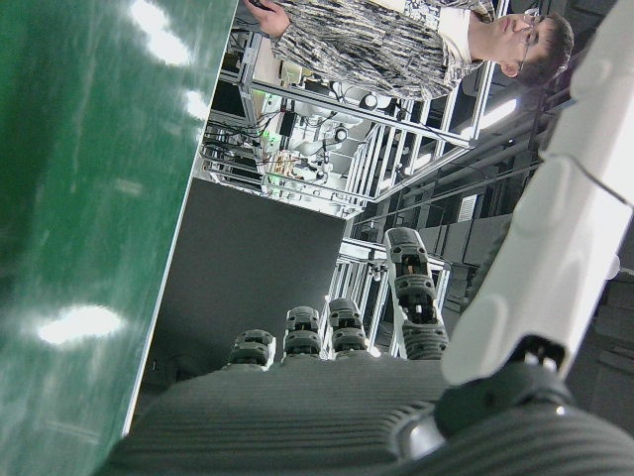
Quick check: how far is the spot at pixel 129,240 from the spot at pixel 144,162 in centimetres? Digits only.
3.4

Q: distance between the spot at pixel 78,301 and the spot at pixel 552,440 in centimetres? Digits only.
14.4

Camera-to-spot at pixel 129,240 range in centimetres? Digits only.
19.2

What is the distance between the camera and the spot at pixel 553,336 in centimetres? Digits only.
6.8

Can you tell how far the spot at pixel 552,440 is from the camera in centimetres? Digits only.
5.9

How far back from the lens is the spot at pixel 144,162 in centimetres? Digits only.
18.4

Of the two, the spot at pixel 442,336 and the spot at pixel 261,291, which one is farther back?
spot at pixel 261,291

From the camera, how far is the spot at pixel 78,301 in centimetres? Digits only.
15.3

